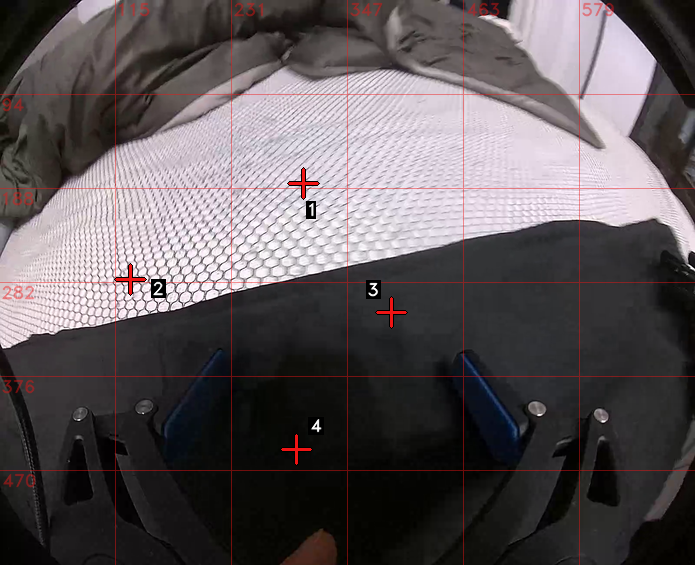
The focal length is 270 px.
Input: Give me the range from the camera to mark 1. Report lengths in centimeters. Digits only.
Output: 18.2
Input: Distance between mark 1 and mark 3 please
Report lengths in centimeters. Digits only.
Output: 11.5
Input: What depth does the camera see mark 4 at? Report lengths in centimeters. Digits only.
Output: 8.8
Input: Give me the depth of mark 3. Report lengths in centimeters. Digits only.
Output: 12.1
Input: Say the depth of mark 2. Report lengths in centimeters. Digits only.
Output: 13.9
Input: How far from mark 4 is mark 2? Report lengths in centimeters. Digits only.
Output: 14.7
